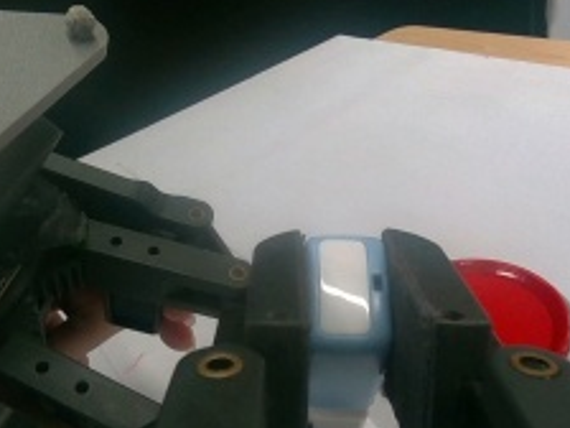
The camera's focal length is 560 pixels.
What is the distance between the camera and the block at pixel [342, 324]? 8.7 centimeters.
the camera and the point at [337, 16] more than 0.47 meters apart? Yes.
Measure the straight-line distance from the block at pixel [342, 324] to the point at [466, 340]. 2.2 centimeters.
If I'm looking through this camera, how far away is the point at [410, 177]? 34.9 centimeters.
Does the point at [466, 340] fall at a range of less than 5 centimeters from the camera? No.
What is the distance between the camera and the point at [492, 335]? 7.2 centimeters.
